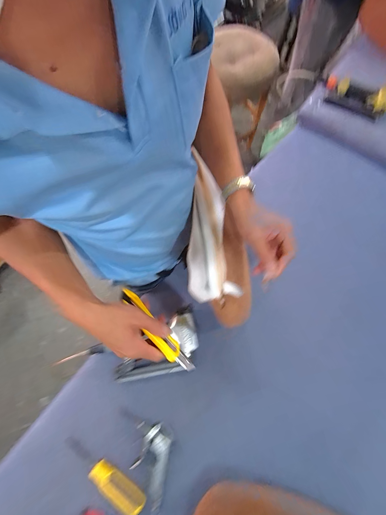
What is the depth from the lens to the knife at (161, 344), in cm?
35.0
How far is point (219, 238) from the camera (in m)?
0.389
